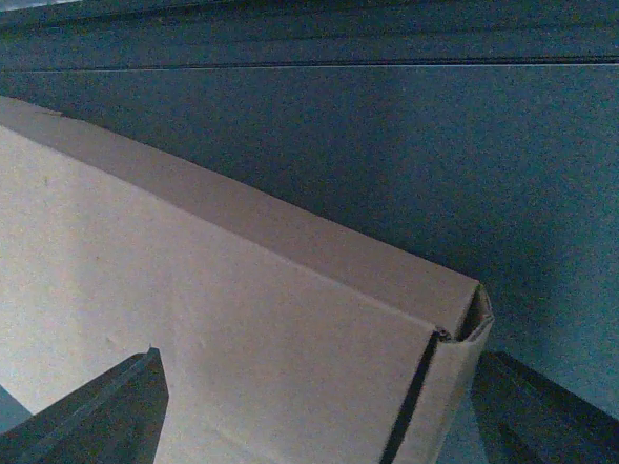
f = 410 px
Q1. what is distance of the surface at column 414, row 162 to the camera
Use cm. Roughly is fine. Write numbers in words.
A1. Twelve centimetres

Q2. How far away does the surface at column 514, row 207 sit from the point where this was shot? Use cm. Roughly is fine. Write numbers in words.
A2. Eleven centimetres

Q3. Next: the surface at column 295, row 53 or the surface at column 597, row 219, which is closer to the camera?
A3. The surface at column 597, row 219

